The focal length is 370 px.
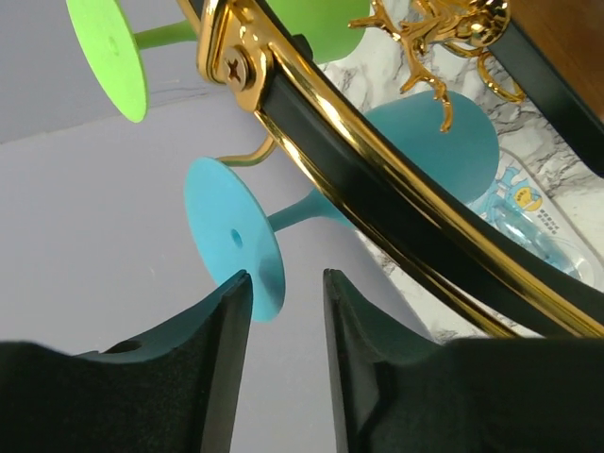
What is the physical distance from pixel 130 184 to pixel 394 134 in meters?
0.418

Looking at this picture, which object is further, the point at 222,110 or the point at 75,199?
the point at 222,110

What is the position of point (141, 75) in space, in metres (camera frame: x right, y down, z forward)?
(-0.077, -0.073, 0.171)

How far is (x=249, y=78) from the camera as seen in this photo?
0.220 feet

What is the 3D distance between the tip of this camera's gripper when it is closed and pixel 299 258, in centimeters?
37.5

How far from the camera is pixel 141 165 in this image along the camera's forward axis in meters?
0.517

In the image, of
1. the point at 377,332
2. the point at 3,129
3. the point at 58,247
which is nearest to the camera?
the point at 377,332

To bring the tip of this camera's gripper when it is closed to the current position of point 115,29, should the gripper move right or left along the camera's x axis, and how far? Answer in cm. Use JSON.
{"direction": "left", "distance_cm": 8.3}

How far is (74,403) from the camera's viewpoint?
0.133 ft

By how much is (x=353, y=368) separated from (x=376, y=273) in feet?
1.581

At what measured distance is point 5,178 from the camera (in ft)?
1.473

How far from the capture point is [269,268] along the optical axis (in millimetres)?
141

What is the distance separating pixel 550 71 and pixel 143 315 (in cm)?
43.1

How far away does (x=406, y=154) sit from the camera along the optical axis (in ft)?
0.609

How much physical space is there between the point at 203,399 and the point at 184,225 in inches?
17.30

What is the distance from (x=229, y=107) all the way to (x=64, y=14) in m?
0.266

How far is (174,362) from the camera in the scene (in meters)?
0.063

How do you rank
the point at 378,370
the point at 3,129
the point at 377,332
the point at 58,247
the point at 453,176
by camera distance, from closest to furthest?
the point at 378,370
the point at 377,332
the point at 453,176
the point at 58,247
the point at 3,129

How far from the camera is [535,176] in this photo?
1.015 ft

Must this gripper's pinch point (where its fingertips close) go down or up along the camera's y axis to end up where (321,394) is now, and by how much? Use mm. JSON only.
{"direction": "down", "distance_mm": 177}

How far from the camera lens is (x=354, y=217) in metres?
0.071

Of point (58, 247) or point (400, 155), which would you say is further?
point (58, 247)

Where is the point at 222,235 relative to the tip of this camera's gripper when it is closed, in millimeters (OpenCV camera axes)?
(-31, -17, 20)

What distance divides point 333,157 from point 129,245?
45.1 centimetres

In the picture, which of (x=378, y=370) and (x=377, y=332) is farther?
(x=377, y=332)

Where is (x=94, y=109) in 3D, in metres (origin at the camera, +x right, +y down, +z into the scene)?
(-0.298, -0.172, 0.517)

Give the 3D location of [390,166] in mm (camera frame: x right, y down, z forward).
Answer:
(14, -11, 62)
